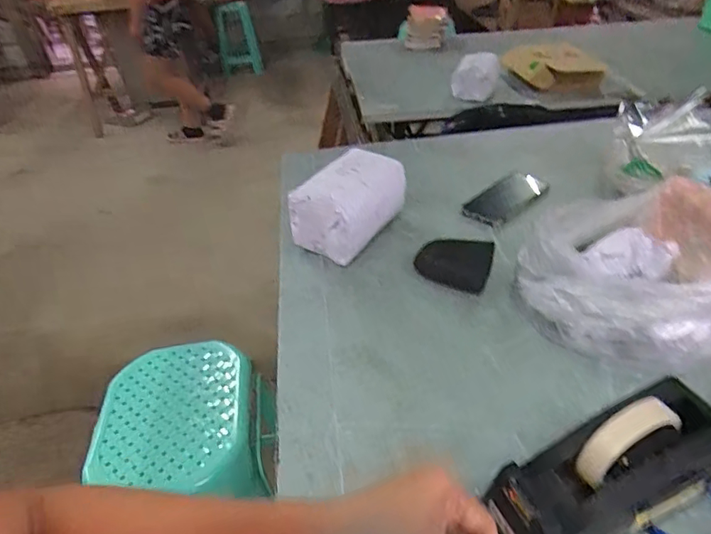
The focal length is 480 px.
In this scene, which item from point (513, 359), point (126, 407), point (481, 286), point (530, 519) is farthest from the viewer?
point (126, 407)

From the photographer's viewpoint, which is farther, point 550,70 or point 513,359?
point 550,70

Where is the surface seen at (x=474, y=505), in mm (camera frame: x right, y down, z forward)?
(74, 148, 302)

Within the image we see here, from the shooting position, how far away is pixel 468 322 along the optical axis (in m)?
0.644

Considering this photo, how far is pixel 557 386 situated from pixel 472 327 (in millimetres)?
126

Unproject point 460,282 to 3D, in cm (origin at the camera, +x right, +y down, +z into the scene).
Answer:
(15.1, 2.2, 69.6)

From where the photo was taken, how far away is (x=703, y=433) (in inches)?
15.50

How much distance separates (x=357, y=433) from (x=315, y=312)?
19.2 centimetres

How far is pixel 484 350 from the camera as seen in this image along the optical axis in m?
0.608

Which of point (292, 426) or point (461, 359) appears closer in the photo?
point (292, 426)

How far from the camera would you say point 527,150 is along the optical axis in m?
1.102

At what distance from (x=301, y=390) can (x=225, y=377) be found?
41.6cm

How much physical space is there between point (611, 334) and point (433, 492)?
352 mm

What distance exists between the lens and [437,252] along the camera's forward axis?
2.410 feet

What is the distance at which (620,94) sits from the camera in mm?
1742

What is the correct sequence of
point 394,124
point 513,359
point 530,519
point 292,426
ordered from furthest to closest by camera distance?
point 394,124 > point 513,359 > point 292,426 > point 530,519

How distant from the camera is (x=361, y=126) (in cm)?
173.4

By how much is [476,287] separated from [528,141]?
1.880 ft

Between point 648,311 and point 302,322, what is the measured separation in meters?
0.410

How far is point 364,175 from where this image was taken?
76.9cm

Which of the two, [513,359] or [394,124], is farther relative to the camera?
[394,124]

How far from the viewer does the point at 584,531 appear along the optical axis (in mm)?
369

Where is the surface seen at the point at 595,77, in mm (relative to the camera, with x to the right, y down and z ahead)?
(878, -691, 1771)
